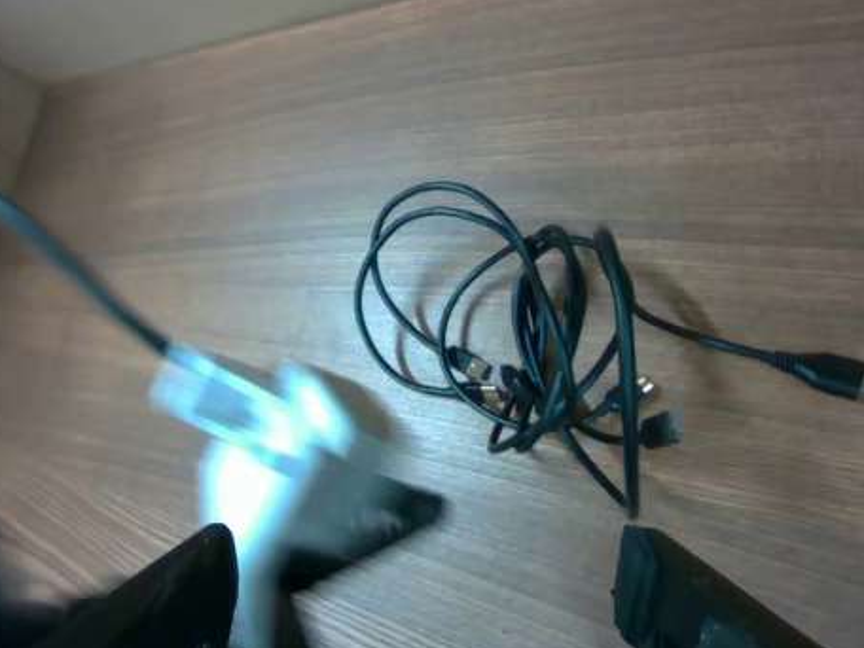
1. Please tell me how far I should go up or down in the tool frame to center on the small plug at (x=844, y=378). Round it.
Down 8 cm.
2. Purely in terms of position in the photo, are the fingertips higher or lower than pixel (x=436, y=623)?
Higher.
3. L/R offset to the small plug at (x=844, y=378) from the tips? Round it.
Right 21 cm.
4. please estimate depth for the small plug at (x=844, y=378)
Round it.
32 cm.
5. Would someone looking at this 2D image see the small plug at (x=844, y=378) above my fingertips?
Yes.
